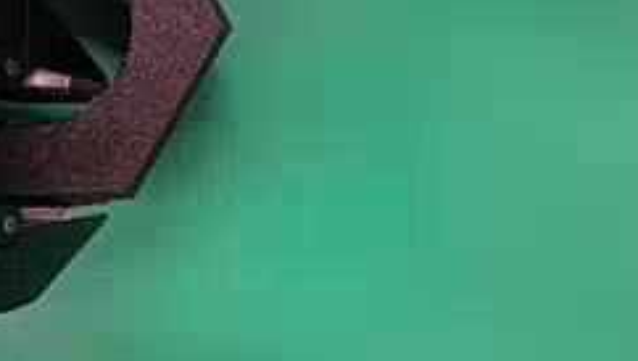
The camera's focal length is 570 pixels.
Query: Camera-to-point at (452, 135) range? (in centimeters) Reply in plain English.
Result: Close to 29.1cm.
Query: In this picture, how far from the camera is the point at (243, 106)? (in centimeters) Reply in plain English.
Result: Around 27.5cm.
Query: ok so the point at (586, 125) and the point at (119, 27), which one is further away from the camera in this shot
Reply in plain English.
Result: The point at (586, 125) lies farther out.
